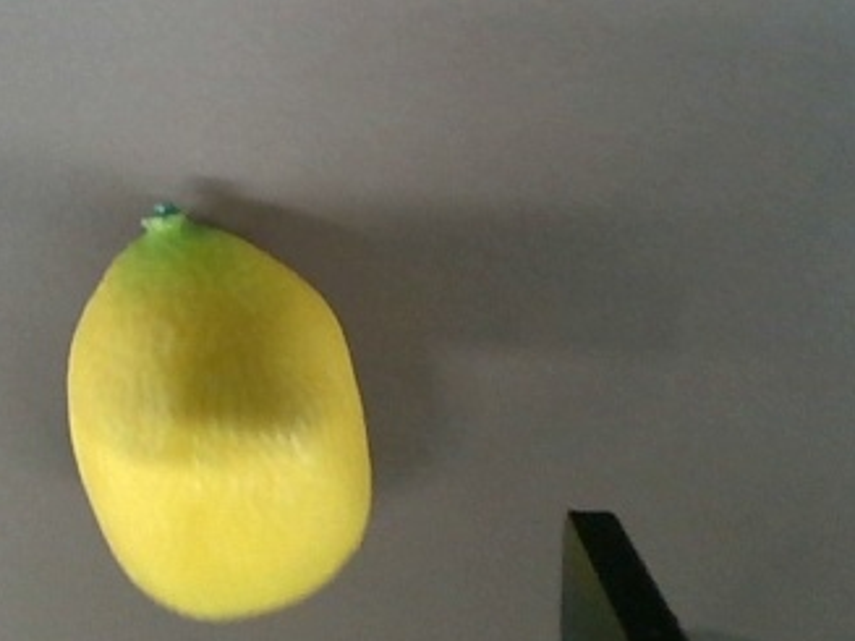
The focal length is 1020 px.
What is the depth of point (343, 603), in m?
0.281
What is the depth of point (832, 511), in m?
0.265
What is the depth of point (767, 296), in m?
0.243
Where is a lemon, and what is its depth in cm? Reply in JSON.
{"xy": [220, 438], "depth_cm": 19.5}
